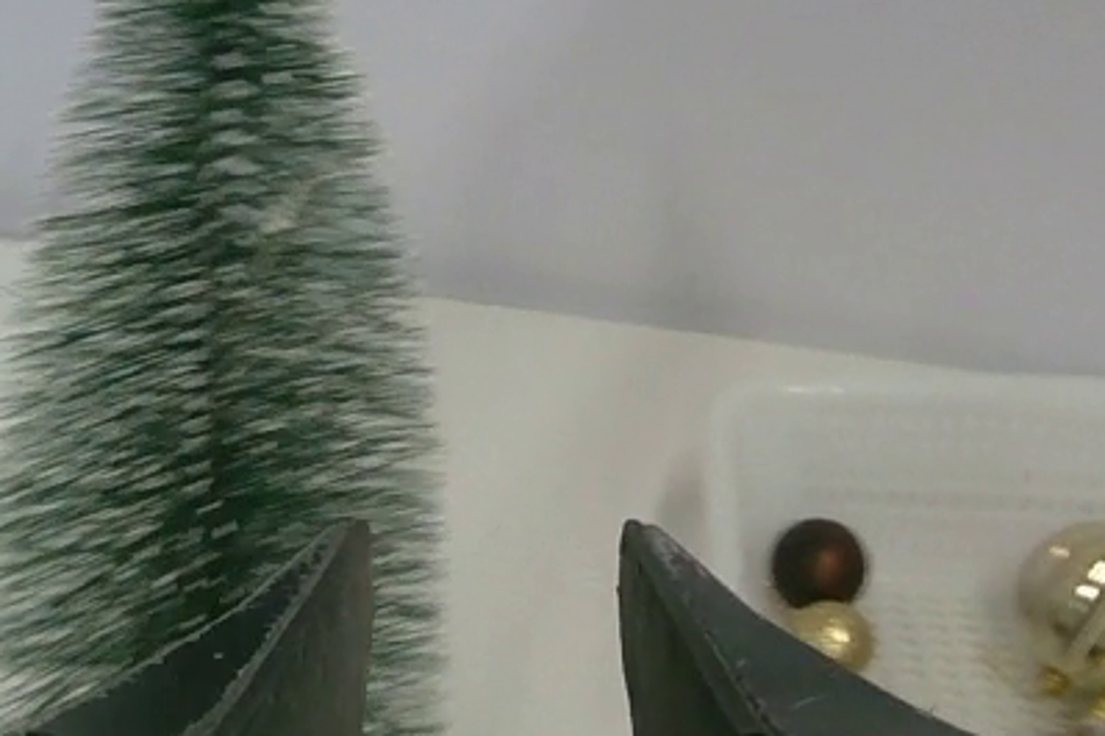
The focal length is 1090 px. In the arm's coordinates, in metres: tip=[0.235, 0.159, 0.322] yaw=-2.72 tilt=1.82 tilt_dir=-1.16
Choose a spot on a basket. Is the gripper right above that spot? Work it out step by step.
Basket: at (953, 473)
Spot straight below the gripper: below the image
Offset right in the image ≈ 0.201 m
Offset up in the image ≈ 0.299 m
Image right, in the arm's axes = (cos(yaw), sin(yaw)) = (cos(-2.72), sin(-2.72)) = (-0.912, -0.409)
Image up, in the arm's axes = (-sin(yaw), cos(yaw)) = (0.409, -0.912)
Move = offset right × image right + offset up × image up = 0.201 × (-0.912, -0.409) + 0.299 × (0.409, -0.912) = (-0.061, -0.355) m
Goal = tip + move = (0.235, 0.159) + (-0.061, -0.355) = (0.174, -0.196) m
Distance to move = √((-0.061)² + (-0.355)²) = 0.360 m
Lined up (within 0.02 m)? 0.360 ≥ 0.02, so no
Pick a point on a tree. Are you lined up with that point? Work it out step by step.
Tree: at (215, 398)
Spot straight below the gripper: below the image
Offset right in the image ≈ -0.060 m
Offset up in the image ≈ 0.075 m
Image right, in the arm's axes = (cos(yaw), sin(yaw)) = (cos(-2.72), sin(-2.72)) = (-0.912, -0.409)
Image up, in the arm's axes = (-sin(yaw), cos(yaw)) = (0.409, -0.912)
Move = offset right × image right + offset up × image up = -0.060 × (-0.912, -0.409) + 0.075 × (0.409, -0.912) = (0.085, -0.044) m
Goal = tip + move = (0.235, 0.159) + (0.085, -0.044) = (0.320, 0.115) m
Distance to move = √(0.085² + (-0.044)²) = 0.096 m
Lined up (within 0.02 m)? 0.096 ≥ 0.02, so no
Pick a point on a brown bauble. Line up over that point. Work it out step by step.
Brown bauble: at (817, 556)
Spot straight below the gripper: below the image
Offset right in the image ≈ 0.127 m
Offset up in the image ≈ 0.260 m
Image right, in the arm's axes = (cos(yaw), sin(yaw)) = (cos(-2.72), sin(-2.72)) = (-0.912, -0.409)
Image up, in the arm's axes = (-sin(yaw), cos(yaw)) = (0.409, -0.912)
Move = offset right × image right + offset up × image up = 0.127 × (-0.912, -0.409) + 0.260 × (0.409, -0.912) = (-0.009, -0.289) m
Goal = tip + move = (0.235, 0.159) + (-0.009, -0.289) = (0.226, -0.130) m
Distance to move = √((-0.009)² + (-0.289)²) = 0.289 m
Already lined up (within 0.02 m)? 0.289 ≥ 0.02, so no
